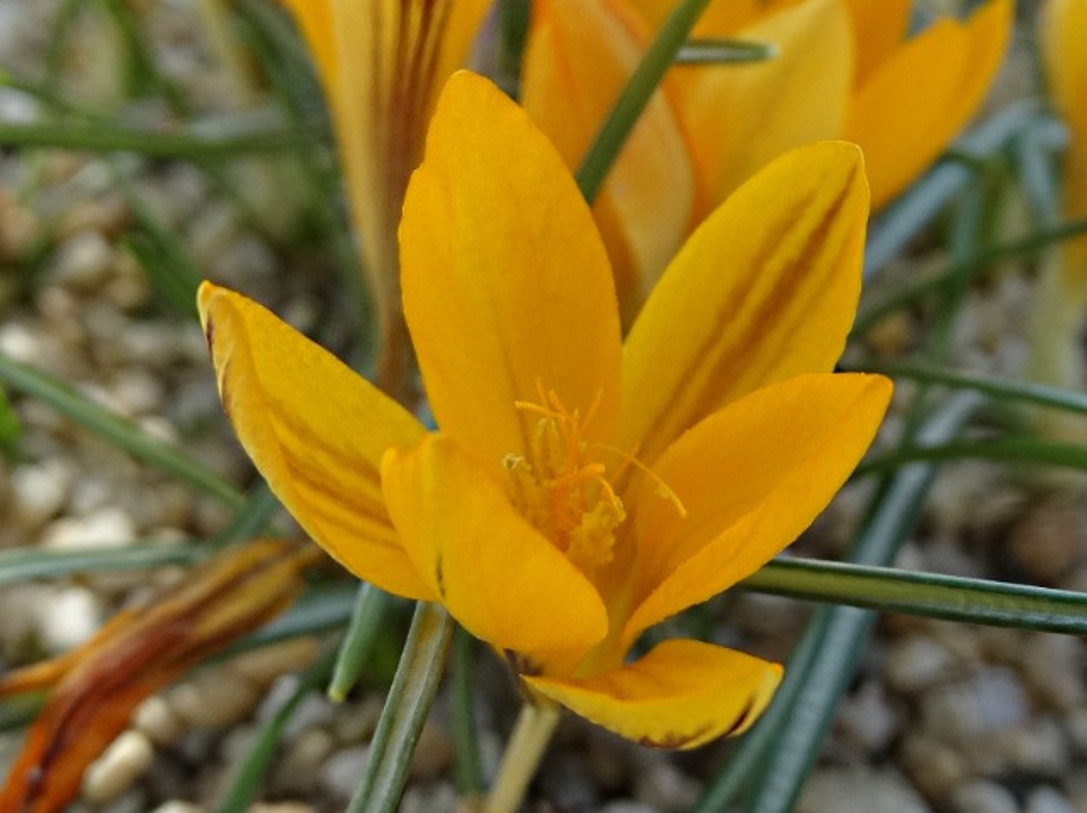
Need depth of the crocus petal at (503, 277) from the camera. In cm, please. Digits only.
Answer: 13.4
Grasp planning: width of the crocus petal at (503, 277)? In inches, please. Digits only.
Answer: 0.6
